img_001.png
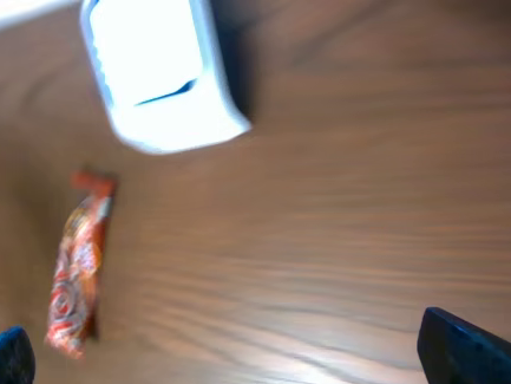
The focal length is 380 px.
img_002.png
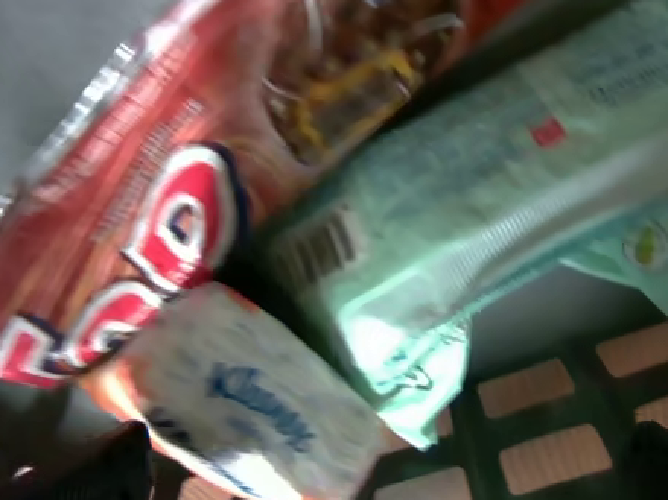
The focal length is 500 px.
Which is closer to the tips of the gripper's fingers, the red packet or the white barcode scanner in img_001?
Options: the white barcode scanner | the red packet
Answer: the white barcode scanner
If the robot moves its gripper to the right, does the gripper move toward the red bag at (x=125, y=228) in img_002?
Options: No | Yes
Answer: No
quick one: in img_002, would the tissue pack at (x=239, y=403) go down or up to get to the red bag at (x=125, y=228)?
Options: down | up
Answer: up
